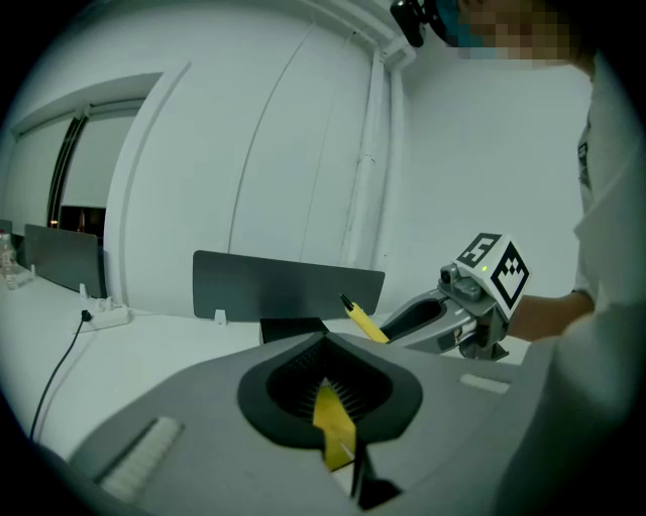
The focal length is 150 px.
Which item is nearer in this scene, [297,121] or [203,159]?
[203,159]

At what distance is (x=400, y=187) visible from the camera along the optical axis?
77.7 cm

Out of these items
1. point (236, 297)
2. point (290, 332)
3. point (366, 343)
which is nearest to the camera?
point (366, 343)

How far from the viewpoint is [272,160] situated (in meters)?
0.556

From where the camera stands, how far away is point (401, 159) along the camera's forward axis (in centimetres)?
76.4

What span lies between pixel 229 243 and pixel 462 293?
0.669 meters

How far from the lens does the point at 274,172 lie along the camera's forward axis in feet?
1.868

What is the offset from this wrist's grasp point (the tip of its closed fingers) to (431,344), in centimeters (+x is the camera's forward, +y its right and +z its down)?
(1.3, 10.2, 3.6)

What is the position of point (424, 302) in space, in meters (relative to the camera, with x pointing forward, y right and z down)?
(0.185, 0.141, 0.064)

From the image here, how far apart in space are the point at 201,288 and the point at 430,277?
3.466ft

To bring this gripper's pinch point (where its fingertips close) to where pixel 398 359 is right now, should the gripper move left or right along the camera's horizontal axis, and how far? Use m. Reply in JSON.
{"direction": "right", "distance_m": 0.028}

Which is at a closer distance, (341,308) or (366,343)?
(366,343)

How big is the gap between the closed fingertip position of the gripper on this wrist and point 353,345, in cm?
2.5

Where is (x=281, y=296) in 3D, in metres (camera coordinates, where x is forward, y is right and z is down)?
(0.537, -0.154, 0.147)

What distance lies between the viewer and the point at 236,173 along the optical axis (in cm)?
50.5

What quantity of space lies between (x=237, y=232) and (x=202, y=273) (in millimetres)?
212

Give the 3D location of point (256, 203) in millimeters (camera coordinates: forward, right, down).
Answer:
(563, -266, -216)

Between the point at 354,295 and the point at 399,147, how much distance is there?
0.909 m

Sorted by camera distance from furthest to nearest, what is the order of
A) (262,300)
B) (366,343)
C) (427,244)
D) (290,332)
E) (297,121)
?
(427,244), (297,121), (262,300), (290,332), (366,343)

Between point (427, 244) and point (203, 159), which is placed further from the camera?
point (427, 244)

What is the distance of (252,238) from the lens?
57.8cm

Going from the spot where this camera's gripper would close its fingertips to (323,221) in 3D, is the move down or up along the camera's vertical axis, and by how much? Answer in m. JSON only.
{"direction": "up", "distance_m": 0.221}

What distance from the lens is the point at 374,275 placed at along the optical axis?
71.3 cm

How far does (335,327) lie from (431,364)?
2.022 ft

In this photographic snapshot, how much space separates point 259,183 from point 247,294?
43.2cm

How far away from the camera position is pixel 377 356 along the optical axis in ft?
0.221

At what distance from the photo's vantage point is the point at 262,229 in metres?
0.590
